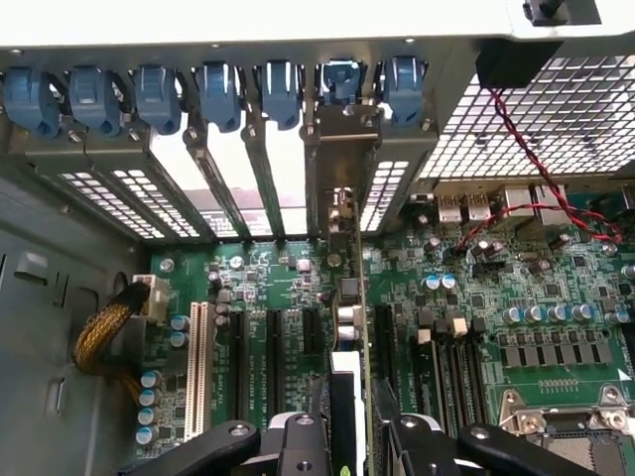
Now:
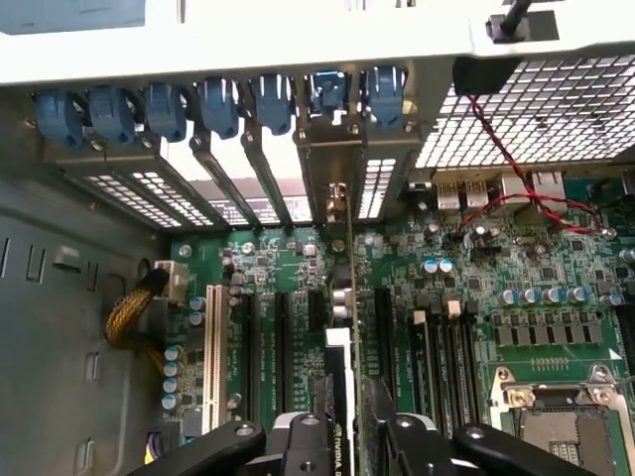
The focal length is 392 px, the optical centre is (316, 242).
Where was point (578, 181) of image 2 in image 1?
[578, 196]
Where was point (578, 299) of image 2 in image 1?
[585, 317]
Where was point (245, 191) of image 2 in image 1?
[237, 200]
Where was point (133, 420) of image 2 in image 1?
[102, 459]
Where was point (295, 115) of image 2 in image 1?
[302, 110]
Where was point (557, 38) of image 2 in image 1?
[598, 22]
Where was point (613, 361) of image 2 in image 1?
[623, 382]
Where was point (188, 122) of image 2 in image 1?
[182, 113]
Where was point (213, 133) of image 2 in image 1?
[212, 125]
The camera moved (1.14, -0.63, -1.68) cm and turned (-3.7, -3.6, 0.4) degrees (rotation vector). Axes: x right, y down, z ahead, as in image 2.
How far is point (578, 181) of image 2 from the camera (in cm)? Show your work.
Same point in image 1: (578, 196)
Lens distortion: small
Without the rotation = (578, 196) rotated by (3.7, 3.6, -0.4) degrees = (618, 165)
Disparity in x = 618 - 578 = 40 px
Pixels from centre = 618 - 316 = 302 px
Depth = (focal length * move right - pixels from centre * move ahead) / disparity = (392 * 1.14 - 302 * (-1.68)) / 40 = (446.88 - (-507.36)) / 40 = 954.24 / 40 = 23.9 cm
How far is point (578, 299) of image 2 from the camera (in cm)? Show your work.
Same point in image 1: (585, 317)
Lens distortion: small
Without the rotation = (585, 317) rotated by (3.7, 3.6, -0.4) degrees = (620, 292)
Disparity in x = 620 - 578 = 42 px
Pixels from centre = 620 - 316 = 304 px
Depth = (focal length * move right - pixels from centre * move ahead) / disparity = (392 * 1.14 - 304 * (-1.68)) / 42 = (446.88 - (-510.72)) / 42 = 957.6 / 42 = 22.8 cm
